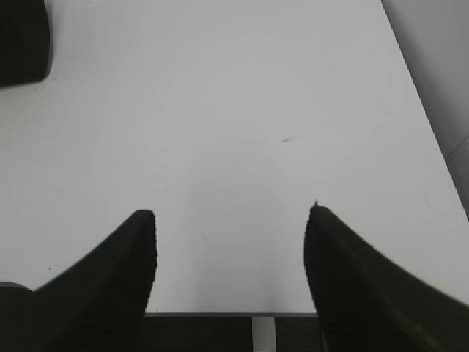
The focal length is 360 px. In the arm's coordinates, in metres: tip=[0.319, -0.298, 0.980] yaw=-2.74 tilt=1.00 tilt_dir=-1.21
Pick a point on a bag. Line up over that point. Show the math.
Bag: pixel (23, 37)
Going straight down, the gripper lands at: (215, 321)
Gap right in the image: about -0.181 m
Gap up in the image: about 0.237 m
Image right, in the arm's axes = (cos(yaw), sin(yaw)) = (cos(-2.74), sin(-2.74)) = (-0.920, -0.391)
Image up, in the arm's axes = (-sin(yaw), cos(yaw)) = (0.391, -0.920)
Move = gap right * image right + gap up * image up = -0.181 * (-0.920, -0.391) + 0.237 * (0.391, -0.920) = (0.259, -0.147) m
New position = tip + move = (0.319, -0.298) + (0.259, -0.147) = (0.578, -0.445) m
Length of the move = sqrt(0.259^2 + (-0.147)^2) = 0.298 m
Lined up to begin with (within 0.02 m)? 0.298 >= 0.02, so no
